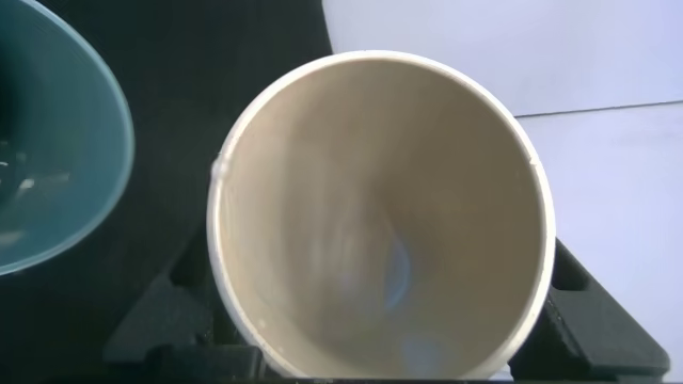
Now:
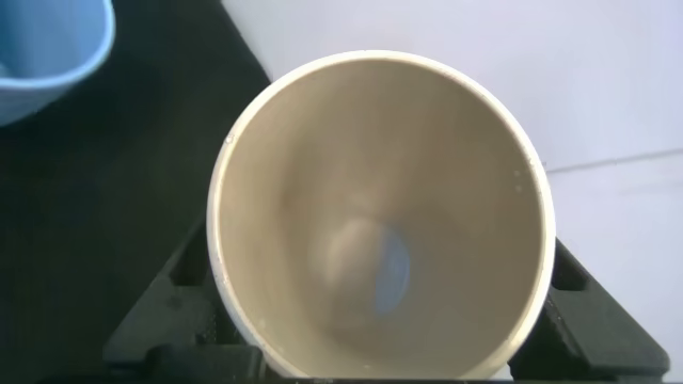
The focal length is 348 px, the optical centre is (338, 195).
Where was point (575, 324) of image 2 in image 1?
on the gripper
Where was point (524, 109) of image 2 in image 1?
[542, 44]
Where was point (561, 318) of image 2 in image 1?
on the gripper
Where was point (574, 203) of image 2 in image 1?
[566, 148]
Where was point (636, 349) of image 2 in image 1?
on the gripper
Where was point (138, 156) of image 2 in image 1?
out of view
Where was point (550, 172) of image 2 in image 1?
[551, 113]
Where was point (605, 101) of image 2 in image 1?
[614, 45]
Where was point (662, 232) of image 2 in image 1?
[636, 186]
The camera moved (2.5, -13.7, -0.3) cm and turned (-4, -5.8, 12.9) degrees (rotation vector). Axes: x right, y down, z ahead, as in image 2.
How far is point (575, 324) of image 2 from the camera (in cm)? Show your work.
Match in image 1: it moves with the camera, so can't triangulate
Depth by eye ≈ 6.9 cm
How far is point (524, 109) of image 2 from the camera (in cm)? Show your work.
Match in image 1: (542, 44)
Lens distortion: small
Corrected for the turn = (542, 44) rotated by (4, 5.8, -12.9) degrees = (555, -48)
Parallax in y = -48 - 109 = -157 px
Pixels from centre = -48 - 195 = -243 px
Depth = (focal length · move down - pixels from centre · move ahead) / parallax = (348 · (-13.7) - (-243) · (-0.3)) / (-157) = (-4767.6 - 72.9) / (-157) = -4840.5 / (-157) = 30.8 cm
